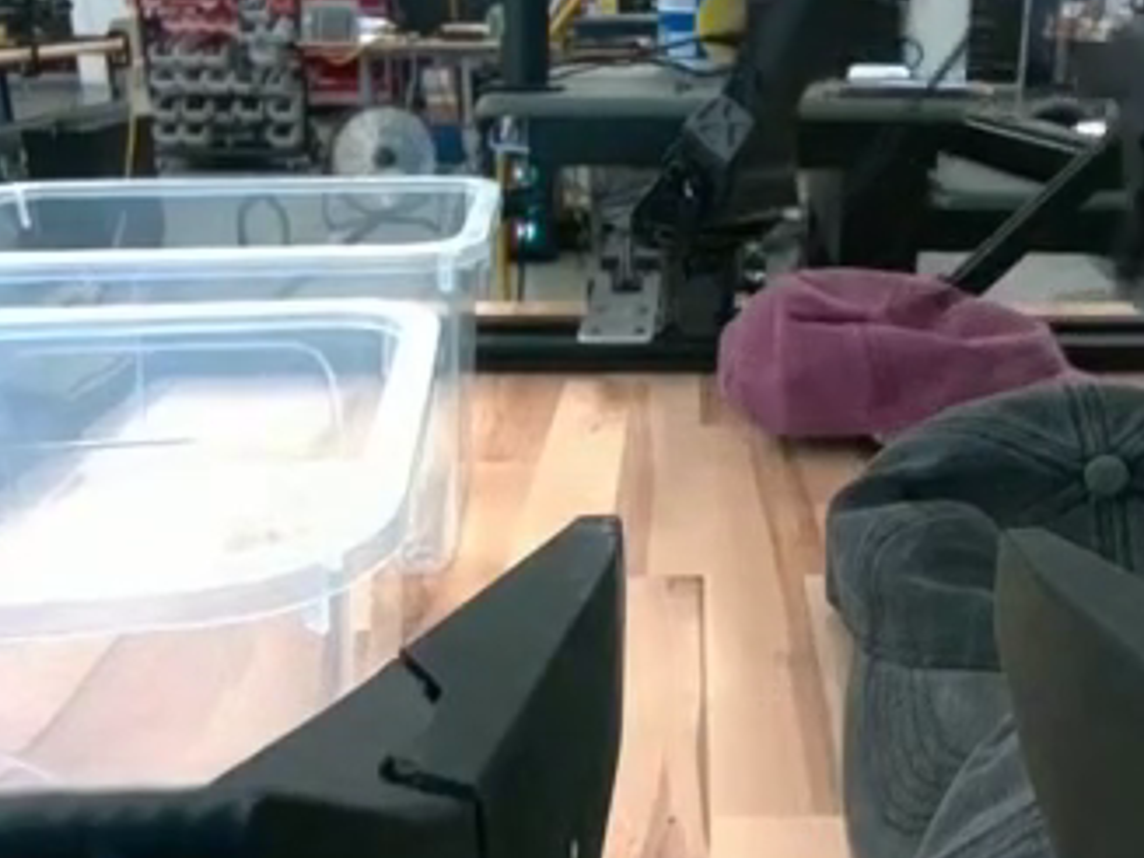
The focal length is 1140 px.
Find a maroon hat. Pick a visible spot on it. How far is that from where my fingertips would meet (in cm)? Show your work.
Where the fingertips would meet: at (828, 573), depth: about 11.0 cm
Maroon hat: at (865, 348), depth: about 62.9 cm
Ahead = object depth - fingertip depth = 62.9 - 11.0 = 51.9 cm
Right of the fingertips: about 6.9 cm
Down from the fingertips: about -3.4 cm
Straight-line distance = sqrt(ahead^2 + right^2 + down^2) = sqrt(51.9^2 + 6.9^2 + (-3.4)^2) = 52.5 cm
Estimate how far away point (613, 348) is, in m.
0.77
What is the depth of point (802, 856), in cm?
34.5
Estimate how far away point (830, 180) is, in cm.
118.8
